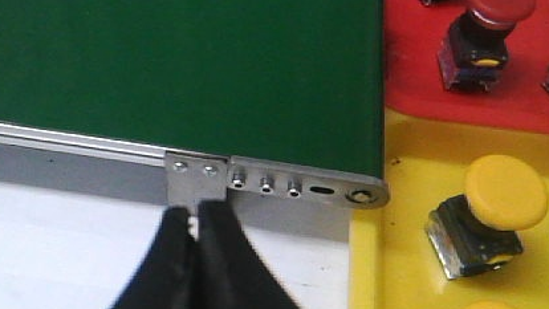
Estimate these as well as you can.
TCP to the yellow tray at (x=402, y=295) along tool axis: 7.6 inches.
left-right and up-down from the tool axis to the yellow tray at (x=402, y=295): Right by 4.3 inches / down by 6.4 inches.
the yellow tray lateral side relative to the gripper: Right.
